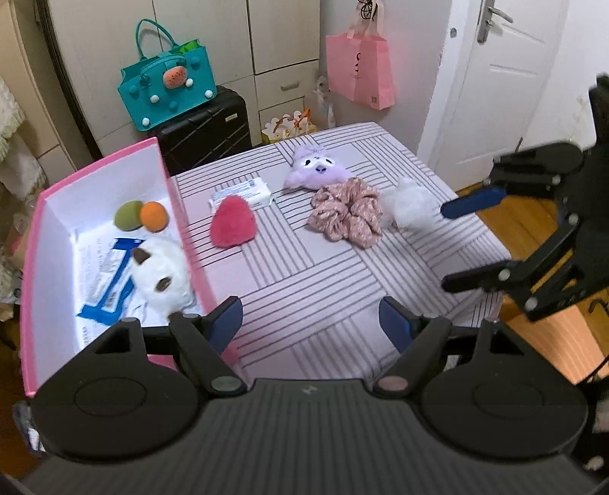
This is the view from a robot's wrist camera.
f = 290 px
Operator: Hey, could you tell me where the red fuzzy heart sits relative to the gripper camera? Give me x, y, z in mm, with the axes defined as x right, y down, z forward.
Robot: (-87, -15, 330)
Operator: How is the white plush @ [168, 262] positioned relative to the camera? Give its x, y, z in mm, where the axes are x right, y down, z forward.
Robot: (-135, 26, 253)
